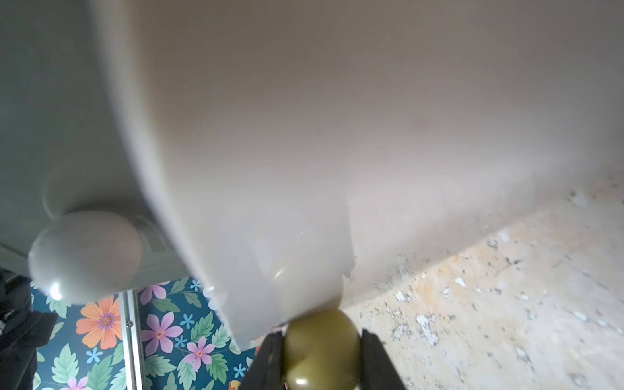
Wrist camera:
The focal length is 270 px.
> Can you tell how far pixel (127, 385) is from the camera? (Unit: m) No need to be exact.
about 0.68 m
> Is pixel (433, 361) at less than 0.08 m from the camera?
nope
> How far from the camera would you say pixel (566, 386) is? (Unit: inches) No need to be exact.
about 5 in
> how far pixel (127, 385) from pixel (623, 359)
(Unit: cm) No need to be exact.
about 92 cm
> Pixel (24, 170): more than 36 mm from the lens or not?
yep
